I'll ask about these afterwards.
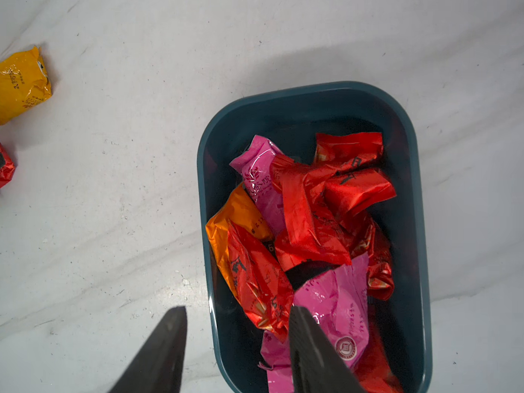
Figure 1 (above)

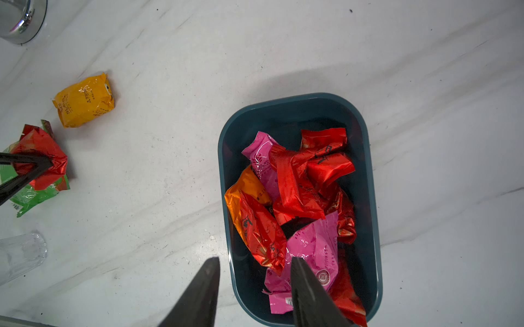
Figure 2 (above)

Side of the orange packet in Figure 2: left.
